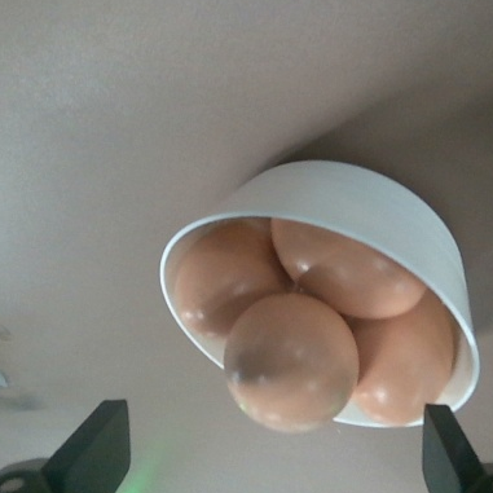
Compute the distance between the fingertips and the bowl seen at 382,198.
7.8 cm

